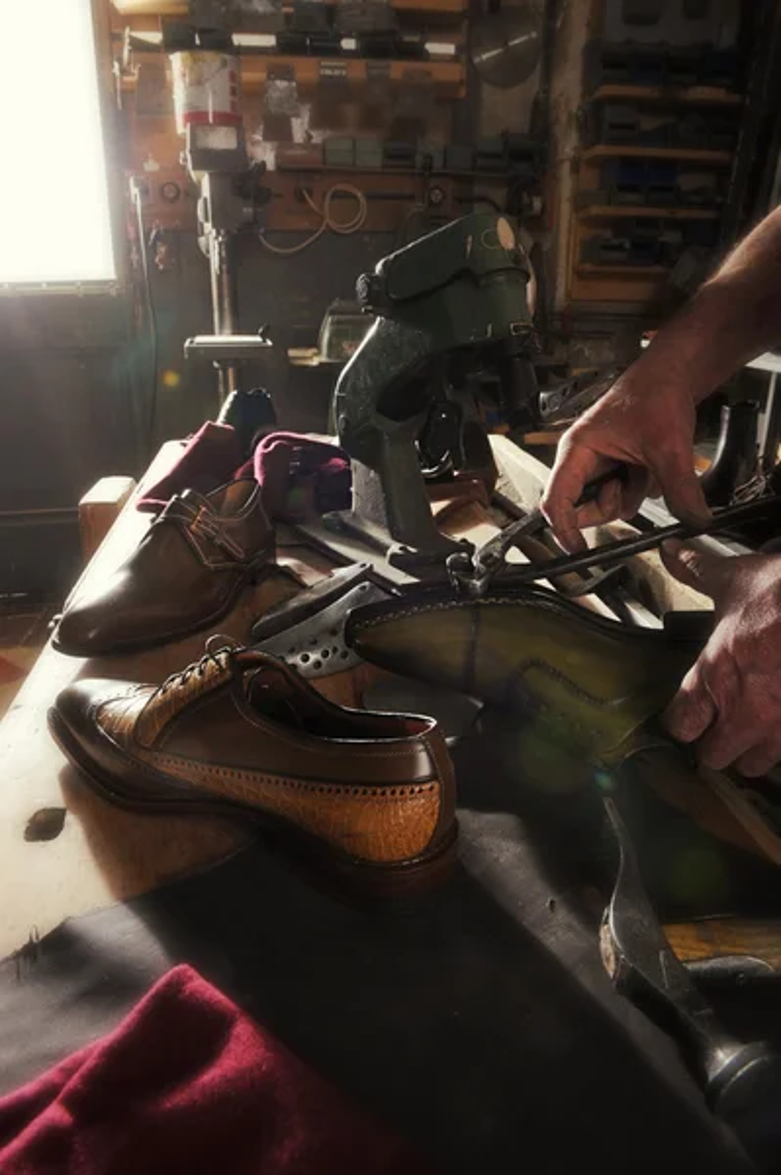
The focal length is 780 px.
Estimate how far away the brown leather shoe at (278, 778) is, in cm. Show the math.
Edge pixels: (56, 698), (458, 834)
Physical span across the view ≈ 36.8 cm
Span in pixels = √((458 − 56)² + (834 − 698)²) = 424 px
Depth = focal length × physical span ÷ span in pixels = 780 × 36.8 ÷ 424 = 67.7 cm
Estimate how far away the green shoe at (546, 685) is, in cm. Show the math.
Edge pixels: (348, 616), (667, 705)
Physical span across the view ≈ 33.4 cm
Span in pixels = √((667 − 348)² + (705 − 616)²) = 331 px
Depth = focal length × physical span ÷ span in pixels = 780 × 33.4 ÷ 331 = 78.7 cm
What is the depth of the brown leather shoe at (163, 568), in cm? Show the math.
Edge pixels: (254, 479), (84, 657)
Physical span across the view ≈ 32.5 cm
Span in pixels = √((254 − 84)² + (657 − 479)²) = 246 px
Depth = focal length × physical span ÷ span in pixels = 780 × 32.5 ÷ 246 = 103.0 cm
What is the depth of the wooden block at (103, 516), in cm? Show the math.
Edge pixels: (133, 478), (84, 560)
Physical span across the view ≈ 20.2 cm
Span in pixels = √((133 − 84)² + (560 − 478)²) = 96 px
Depth = focal length × physical span ÷ span in pixels = 780 × 20.2 ÷ 96 = 164.1 cm
